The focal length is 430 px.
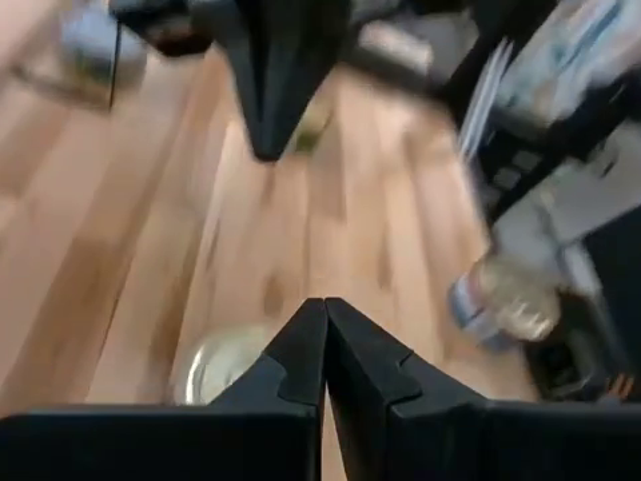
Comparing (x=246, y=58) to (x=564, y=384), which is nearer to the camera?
(x=246, y=58)

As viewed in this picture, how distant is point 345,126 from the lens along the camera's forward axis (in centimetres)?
52.3

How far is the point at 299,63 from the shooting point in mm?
198

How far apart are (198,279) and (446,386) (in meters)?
0.27

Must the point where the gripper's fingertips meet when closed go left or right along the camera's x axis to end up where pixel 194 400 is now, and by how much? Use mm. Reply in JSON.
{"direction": "left", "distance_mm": 80}

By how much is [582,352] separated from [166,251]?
345 mm

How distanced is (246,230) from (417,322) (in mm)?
168

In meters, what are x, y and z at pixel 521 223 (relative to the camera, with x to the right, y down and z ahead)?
(1.007, -0.084, 2.252)

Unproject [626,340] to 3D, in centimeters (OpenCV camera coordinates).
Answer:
(125.5, 40.9, 185.6)

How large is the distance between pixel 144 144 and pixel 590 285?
2260 mm

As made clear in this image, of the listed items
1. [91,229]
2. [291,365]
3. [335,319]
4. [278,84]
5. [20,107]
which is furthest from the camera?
[20,107]

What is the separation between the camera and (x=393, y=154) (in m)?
0.53

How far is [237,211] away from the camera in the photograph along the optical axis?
0.37 meters

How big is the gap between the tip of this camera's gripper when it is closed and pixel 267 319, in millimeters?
216

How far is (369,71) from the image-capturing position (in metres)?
0.63

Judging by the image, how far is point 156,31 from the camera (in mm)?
246

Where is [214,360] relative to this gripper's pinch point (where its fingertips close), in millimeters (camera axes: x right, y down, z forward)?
(-73, 59, 172)

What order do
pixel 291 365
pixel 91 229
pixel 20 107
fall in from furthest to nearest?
pixel 20 107 → pixel 91 229 → pixel 291 365

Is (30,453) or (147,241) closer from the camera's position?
(30,453)

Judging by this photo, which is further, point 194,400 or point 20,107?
point 20,107

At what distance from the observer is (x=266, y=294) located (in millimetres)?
331

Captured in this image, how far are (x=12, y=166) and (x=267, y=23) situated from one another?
0.23 metres

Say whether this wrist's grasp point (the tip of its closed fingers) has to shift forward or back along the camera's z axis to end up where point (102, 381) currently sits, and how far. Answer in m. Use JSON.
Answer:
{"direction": "forward", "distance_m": 0.134}

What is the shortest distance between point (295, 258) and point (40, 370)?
20.1cm

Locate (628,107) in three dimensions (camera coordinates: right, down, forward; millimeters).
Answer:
(454, -197, 672)

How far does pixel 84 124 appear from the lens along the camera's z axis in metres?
0.35

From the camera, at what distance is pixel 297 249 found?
37.3 cm
